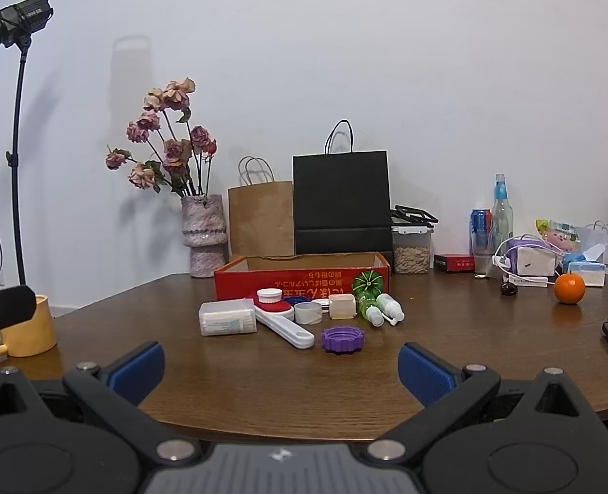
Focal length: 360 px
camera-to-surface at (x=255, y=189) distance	101.9 cm
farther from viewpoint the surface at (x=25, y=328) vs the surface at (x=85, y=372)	the surface at (x=25, y=328)
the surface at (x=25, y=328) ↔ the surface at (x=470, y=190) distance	108.1 cm
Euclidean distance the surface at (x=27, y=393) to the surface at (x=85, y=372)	2.0 cm
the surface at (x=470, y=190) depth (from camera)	95.3 cm
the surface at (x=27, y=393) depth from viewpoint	5.7 cm
